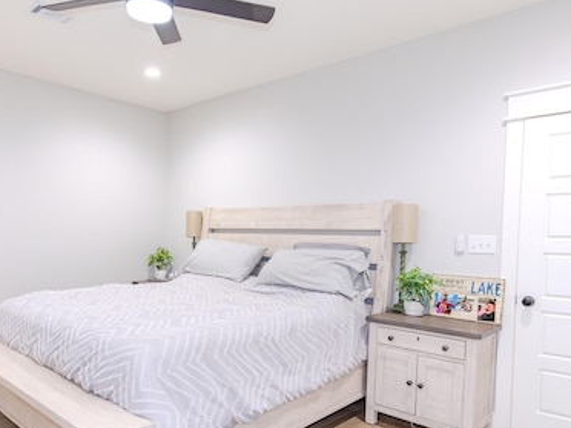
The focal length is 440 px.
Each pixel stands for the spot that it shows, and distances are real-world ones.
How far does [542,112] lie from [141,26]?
2.61 metres

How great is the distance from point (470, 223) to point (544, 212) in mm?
412

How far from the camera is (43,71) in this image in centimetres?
380

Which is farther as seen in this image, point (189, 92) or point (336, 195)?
point (189, 92)

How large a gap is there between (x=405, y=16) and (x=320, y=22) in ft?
1.79

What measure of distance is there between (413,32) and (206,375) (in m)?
2.76

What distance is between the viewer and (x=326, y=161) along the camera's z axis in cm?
391

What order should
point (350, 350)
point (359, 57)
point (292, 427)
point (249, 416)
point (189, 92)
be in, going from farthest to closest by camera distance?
point (189, 92) → point (359, 57) → point (350, 350) → point (292, 427) → point (249, 416)

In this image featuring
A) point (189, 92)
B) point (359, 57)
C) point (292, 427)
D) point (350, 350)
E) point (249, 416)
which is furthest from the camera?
point (189, 92)

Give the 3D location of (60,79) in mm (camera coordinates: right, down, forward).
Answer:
(-2125, -1269, 4008)

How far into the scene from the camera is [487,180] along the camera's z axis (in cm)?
313

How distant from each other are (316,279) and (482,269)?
3.52 ft

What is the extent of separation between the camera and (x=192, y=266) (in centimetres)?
415

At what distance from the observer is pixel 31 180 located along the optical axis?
12.8 feet

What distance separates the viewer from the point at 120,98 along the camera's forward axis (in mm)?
4671

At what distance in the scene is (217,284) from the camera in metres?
3.66

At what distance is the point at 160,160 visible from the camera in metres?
5.17

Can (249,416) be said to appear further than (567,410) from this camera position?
No

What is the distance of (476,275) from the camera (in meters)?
3.11

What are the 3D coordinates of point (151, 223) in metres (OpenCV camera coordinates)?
(-1.60, 0.11, 5.04)

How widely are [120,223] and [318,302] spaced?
275 centimetres

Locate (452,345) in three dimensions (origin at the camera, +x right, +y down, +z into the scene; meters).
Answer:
(0.97, 0.80, 2.74)
